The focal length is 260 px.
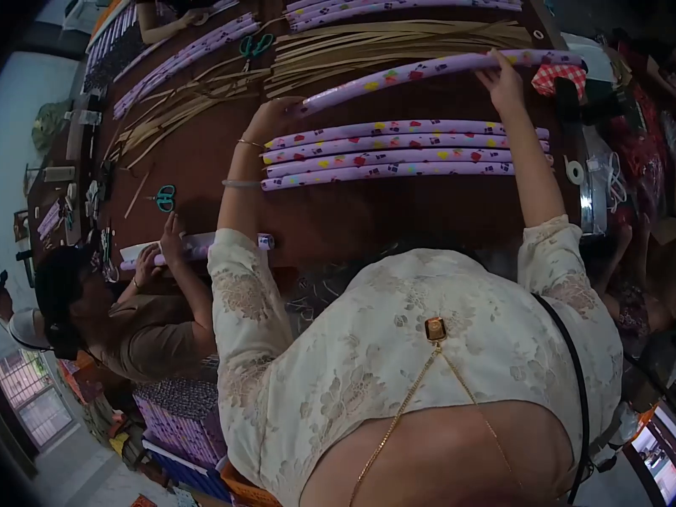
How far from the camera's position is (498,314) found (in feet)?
0.622

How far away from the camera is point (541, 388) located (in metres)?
0.128

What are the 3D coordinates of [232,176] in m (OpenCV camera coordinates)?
(-0.172, -0.125, 0.383)

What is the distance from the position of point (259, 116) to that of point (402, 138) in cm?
30.5

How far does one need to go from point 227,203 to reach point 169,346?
1.310ft

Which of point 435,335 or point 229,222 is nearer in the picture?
point 435,335

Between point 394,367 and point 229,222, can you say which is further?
point 229,222

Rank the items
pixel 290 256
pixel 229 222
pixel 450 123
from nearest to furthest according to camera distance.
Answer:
pixel 229 222 < pixel 450 123 < pixel 290 256

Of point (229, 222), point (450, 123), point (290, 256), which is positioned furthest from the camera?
point (290, 256)

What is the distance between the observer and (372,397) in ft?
0.562

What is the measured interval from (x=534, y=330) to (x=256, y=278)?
12.78 inches

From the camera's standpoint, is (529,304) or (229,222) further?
(229,222)

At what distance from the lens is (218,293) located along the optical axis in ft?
1.027

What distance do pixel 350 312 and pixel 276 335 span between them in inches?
4.43

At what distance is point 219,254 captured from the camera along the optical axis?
0.339 m

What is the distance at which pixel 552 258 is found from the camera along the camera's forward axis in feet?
0.794

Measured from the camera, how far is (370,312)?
0.799 feet

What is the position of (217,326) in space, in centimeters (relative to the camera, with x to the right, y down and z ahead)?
(-14.7, 8.8, 28.3)

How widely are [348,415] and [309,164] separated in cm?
51.4

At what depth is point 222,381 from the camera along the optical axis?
22.3cm

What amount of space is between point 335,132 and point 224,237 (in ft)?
1.138

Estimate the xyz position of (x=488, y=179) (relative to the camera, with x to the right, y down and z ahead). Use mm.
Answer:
(388, -195, 571)

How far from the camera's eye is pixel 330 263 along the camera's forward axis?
1.997ft
